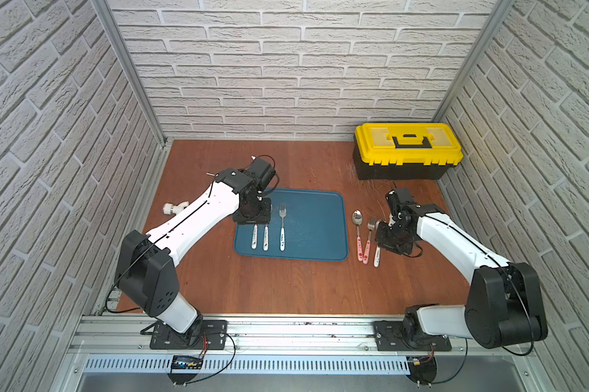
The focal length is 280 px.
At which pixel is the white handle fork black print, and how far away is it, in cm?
(282, 211), 99.6 cm
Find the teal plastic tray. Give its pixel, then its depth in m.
(315, 220), 0.978 m
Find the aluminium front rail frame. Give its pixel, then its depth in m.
(252, 347), 0.745 m
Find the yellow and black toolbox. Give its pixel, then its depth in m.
(381, 151), 0.977 m
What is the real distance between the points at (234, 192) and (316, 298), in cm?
47.7
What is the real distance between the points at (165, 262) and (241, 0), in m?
0.763
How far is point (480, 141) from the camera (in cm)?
92.4
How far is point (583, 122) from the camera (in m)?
0.606
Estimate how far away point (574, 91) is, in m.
0.625
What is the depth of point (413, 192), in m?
1.060
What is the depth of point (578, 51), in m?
0.615
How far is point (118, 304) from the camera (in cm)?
81.2
